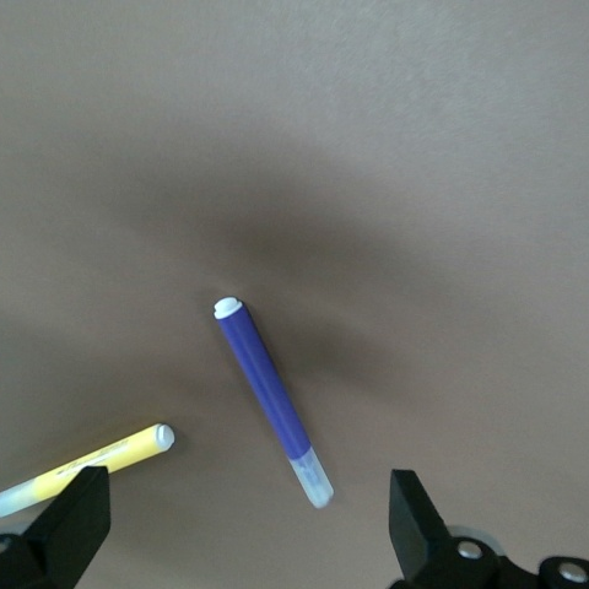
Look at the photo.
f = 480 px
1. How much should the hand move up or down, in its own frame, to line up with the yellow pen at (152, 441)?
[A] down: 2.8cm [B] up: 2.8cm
A
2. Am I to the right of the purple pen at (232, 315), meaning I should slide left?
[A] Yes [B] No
A
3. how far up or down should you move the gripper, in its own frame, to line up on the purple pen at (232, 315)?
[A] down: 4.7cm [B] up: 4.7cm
B
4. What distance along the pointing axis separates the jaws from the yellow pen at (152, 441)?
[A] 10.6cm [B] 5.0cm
A
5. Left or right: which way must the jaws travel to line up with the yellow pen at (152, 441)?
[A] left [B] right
A
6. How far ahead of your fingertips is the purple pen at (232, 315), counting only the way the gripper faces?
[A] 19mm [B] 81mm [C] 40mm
B
